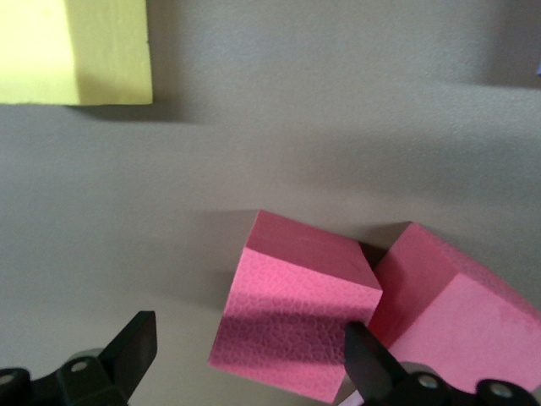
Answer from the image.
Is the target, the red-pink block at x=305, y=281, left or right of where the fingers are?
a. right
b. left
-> a.
